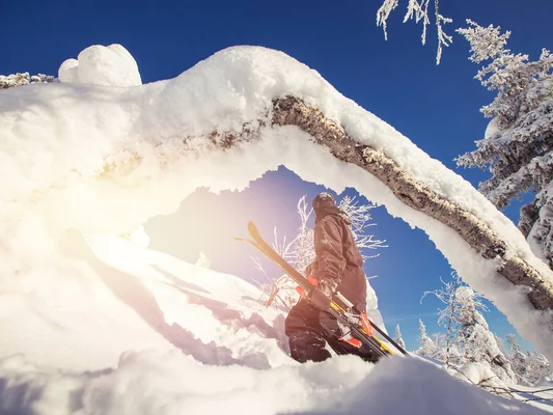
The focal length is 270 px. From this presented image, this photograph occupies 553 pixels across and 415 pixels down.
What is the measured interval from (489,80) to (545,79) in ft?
5.18

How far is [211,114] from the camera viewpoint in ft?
6.67

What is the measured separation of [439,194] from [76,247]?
3.31 metres

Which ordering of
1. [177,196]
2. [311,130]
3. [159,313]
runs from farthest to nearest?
[159,313] > [177,196] > [311,130]

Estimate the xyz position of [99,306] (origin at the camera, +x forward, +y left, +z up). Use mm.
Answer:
(2515, 1570, -881)

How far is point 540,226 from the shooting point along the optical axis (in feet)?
21.4

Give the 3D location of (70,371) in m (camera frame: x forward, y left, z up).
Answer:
(1.27, 0.92, -0.74)

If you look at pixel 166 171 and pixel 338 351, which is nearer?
pixel 166 171

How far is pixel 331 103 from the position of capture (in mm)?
2030

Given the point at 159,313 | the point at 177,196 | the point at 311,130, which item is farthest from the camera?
the point at 159,313

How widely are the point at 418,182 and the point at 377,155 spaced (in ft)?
1.27

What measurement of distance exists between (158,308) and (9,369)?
6.76 feet

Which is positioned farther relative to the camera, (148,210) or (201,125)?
(148,210)

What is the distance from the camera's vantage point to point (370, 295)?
1705cm

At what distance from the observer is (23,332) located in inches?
67.2

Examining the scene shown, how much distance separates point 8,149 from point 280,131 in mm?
1831

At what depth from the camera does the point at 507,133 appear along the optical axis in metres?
8.18

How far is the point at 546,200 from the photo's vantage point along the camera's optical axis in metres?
6.48

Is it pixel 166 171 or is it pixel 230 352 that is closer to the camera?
pixel 166 171

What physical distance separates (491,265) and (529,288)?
32cm

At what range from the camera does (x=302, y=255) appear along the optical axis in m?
11.8

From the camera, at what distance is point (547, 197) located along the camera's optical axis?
647 cm

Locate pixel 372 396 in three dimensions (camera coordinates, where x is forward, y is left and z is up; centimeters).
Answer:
(103, -37, -72)
